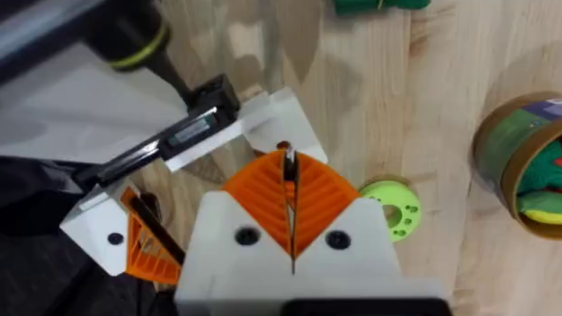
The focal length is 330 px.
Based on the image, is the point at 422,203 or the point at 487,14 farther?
the point at 422,203

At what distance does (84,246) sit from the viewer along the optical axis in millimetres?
225

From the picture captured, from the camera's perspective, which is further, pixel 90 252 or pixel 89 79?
pixel 90 252

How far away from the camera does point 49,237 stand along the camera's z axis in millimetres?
1529

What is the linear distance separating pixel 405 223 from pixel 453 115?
0.485ft

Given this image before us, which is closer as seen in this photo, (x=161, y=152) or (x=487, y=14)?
(x=161, y=152)

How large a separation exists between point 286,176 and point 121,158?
95mm

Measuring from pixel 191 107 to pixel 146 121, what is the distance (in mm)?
32

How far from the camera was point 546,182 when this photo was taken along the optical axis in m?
0.323

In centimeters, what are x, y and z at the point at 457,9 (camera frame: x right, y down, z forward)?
(18.2, -15.4, 33.5)

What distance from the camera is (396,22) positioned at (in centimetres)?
34.1

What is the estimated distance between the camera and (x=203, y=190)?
43.3 cm

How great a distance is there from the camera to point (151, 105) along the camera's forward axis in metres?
0.152

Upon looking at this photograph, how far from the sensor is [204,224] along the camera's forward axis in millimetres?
144

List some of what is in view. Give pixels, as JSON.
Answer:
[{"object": "small screw", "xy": [284, 146]}, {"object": "green vegetable", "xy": [386, 1]}]

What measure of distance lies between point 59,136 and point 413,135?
0.360 meters

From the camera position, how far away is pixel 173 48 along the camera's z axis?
35.5 cm

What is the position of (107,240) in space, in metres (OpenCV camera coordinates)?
(-0.118, 0.056, 0.227)
